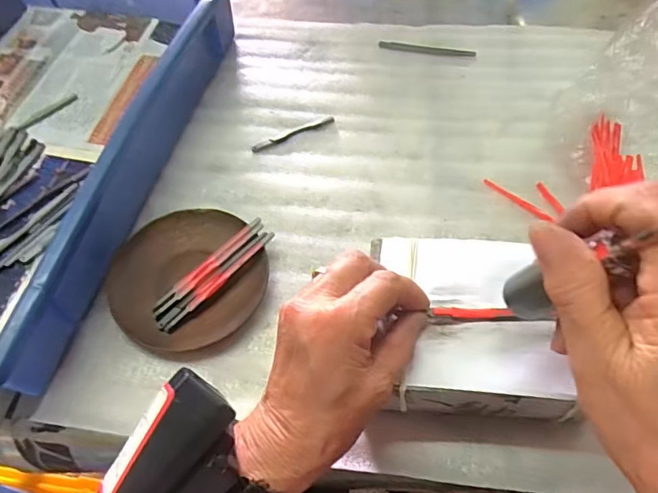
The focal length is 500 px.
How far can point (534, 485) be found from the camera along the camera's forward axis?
0.303m

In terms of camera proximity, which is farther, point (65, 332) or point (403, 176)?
point (403, 176)

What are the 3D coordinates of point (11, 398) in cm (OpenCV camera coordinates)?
(-22.0, 10.6, 34.5)

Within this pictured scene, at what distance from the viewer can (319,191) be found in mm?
421

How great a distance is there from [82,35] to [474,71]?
41.6cm

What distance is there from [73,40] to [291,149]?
28.7cm

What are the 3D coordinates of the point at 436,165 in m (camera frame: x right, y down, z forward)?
(0.093, -0.070, 0.433)

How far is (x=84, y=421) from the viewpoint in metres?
0.335

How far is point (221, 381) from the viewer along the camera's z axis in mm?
341

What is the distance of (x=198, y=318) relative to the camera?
1.176 ft

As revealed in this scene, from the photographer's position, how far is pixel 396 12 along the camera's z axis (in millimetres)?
541

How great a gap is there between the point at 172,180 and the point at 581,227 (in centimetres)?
33.0

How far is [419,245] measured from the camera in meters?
0.322

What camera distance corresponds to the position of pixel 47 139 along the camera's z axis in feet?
1.509

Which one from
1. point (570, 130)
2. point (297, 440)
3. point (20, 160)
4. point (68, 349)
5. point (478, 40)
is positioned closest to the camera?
point (297, 440)

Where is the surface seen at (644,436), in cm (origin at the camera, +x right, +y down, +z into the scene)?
(10.7, 6.4, 16.9)

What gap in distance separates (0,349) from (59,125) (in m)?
0.259

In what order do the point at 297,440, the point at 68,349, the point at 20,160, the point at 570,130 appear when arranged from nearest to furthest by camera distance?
the point at 297,440
the point at 68,349
the point at 570,130
the point at 20,160

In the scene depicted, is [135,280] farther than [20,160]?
No

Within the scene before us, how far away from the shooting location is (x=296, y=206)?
0.413 meters

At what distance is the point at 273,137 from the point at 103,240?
176 mm

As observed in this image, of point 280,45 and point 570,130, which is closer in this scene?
point 570,130

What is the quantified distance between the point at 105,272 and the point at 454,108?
33.4 cm
